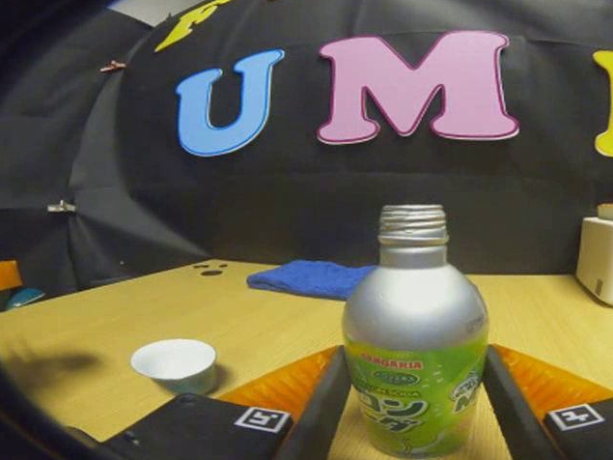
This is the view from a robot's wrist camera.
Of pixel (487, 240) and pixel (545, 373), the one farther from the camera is pixel (487, 240).
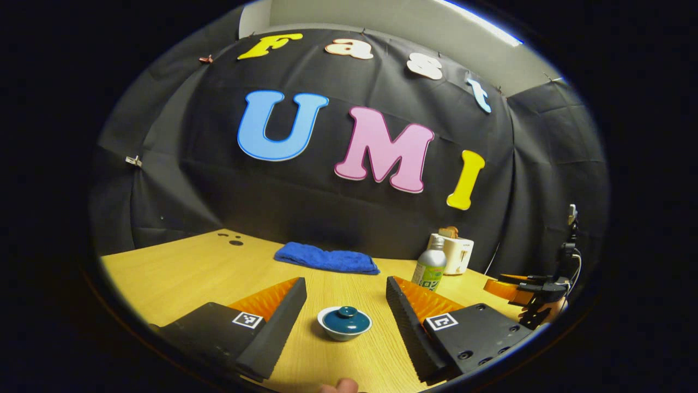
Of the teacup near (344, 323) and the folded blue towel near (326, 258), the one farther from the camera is the folded blue towel.
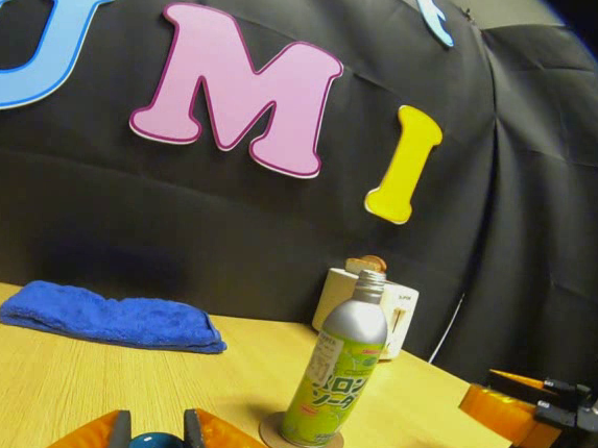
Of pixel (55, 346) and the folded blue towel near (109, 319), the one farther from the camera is the folded blue towel near (109, 319).
